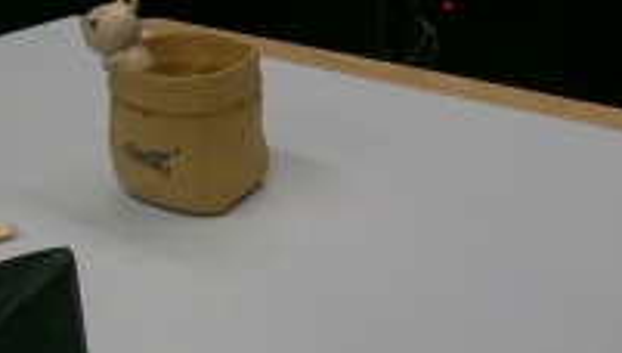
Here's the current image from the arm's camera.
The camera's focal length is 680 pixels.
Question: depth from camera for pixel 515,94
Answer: Around 0.559 meters.

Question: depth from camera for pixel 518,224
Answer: Around 0.343 meters.

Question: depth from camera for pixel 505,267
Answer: Around 0.308 meters.

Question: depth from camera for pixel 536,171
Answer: Around 0.393 meters.

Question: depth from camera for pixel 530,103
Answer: Around 0.538 meters.

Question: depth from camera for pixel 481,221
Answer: Around 0.346 meters.

